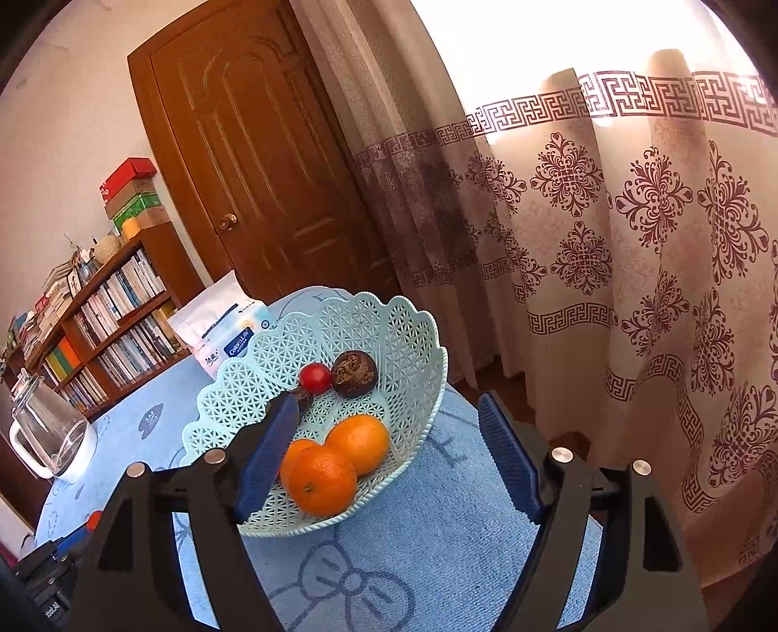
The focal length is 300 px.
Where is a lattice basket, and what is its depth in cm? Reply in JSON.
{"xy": [398, 334], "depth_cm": 23.7}
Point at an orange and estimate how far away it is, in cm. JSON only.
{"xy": [360, 437], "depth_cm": 16.5}
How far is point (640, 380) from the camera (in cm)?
31.8
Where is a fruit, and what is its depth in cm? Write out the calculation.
Pixel: (355, 372)
Edges: (331, 373), (378, 373)
Size in pixels = 378 - 331 = 47 px
True size ~ 3.8 cm
Distance = focal length * true size / size in pixels = 300 * 3.8 / 47 = 24.3 cm
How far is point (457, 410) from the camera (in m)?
0.201
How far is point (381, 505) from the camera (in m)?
0.155
